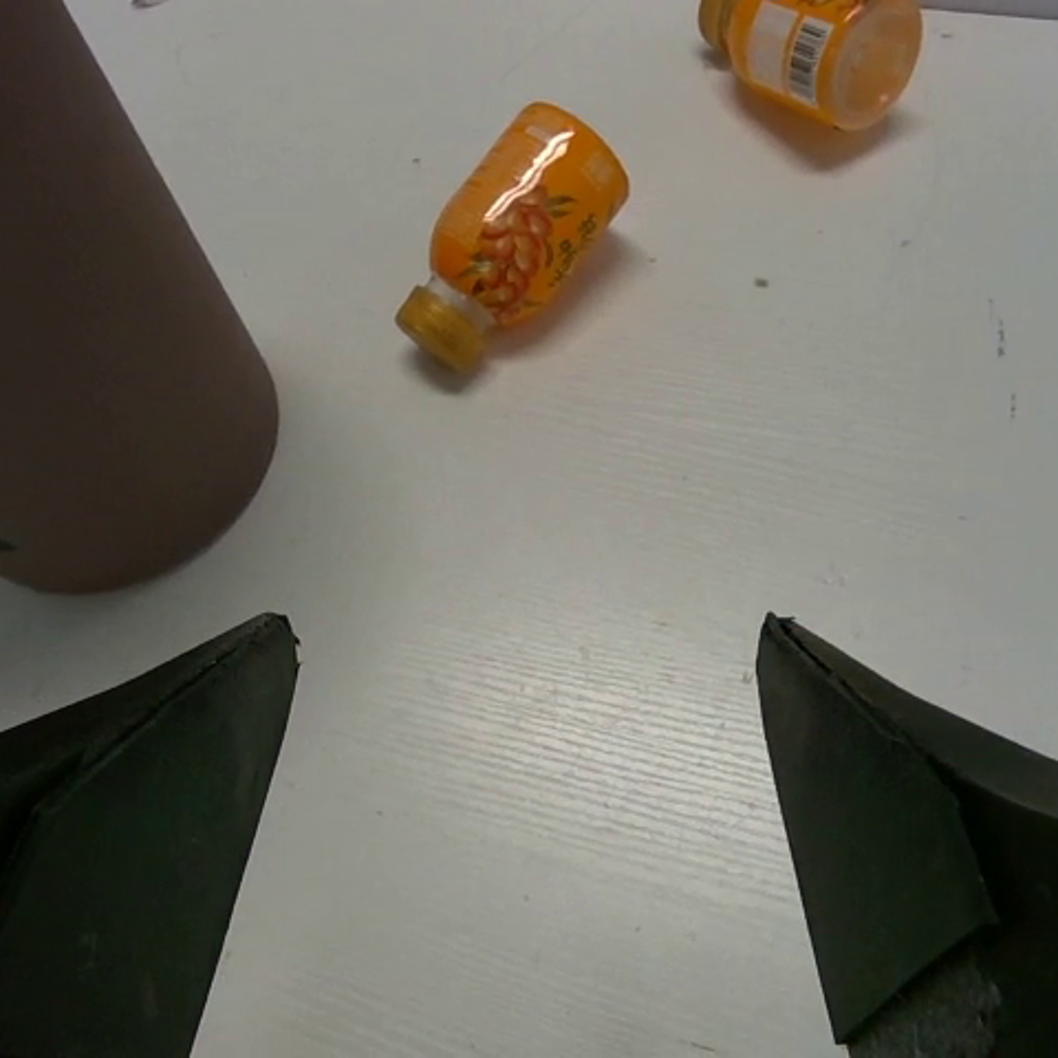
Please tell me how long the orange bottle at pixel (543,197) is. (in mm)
119 millimetres
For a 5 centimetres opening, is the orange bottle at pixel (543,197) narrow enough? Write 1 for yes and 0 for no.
0
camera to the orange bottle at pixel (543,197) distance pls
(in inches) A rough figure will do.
15 inches
